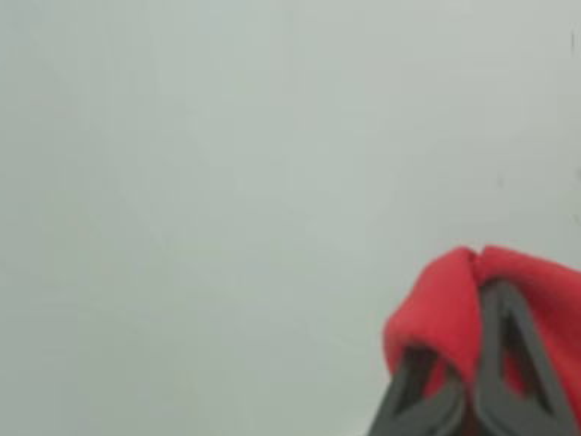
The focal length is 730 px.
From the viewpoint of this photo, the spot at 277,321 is 60.8 cm away.
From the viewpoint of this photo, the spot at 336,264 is 60.7 cm away.
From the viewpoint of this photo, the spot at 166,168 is 53.9 cm away.
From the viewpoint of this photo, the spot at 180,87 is 52.4 cm away.
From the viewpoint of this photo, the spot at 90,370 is 57.4 cm away.
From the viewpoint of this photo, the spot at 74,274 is 54.5 cm away.
